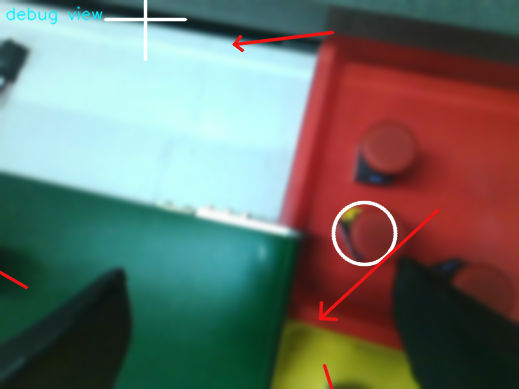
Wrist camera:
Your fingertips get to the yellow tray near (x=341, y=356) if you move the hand 6 centimetres to the right, 17 centimetres down and 16 centimetres forward.
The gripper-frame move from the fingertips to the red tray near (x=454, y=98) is 17 centimetres to the right, 2 centimetres up and 26 centimetres forward.
